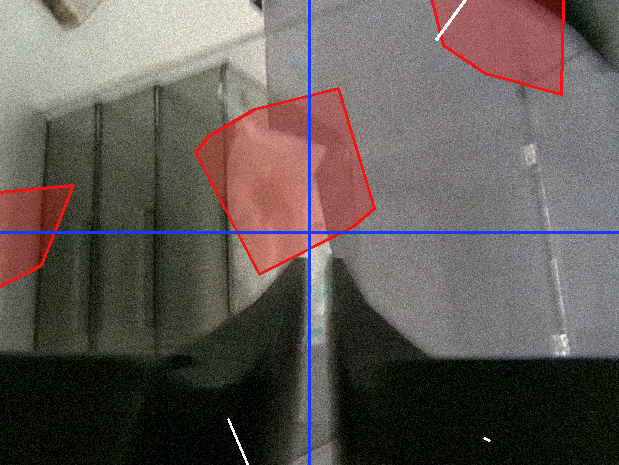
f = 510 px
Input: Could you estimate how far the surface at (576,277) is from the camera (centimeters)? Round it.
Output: Roughly 48 centimetres.
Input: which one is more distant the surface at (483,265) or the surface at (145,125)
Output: The surface at (483,265) is further.
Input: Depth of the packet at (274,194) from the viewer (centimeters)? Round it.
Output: Depth: 30 centimetres.
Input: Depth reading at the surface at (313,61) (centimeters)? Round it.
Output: 67 centimetres, roughly.
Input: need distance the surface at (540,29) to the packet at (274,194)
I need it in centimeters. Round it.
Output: About 41 centimetres, straight-line.
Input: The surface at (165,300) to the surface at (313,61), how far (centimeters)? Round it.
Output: Estimated: 46 centimetres.
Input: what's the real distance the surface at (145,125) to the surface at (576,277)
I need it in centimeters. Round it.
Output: approx 41 centimetres
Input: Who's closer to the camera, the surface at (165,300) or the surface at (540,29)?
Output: The surface at (165,300).
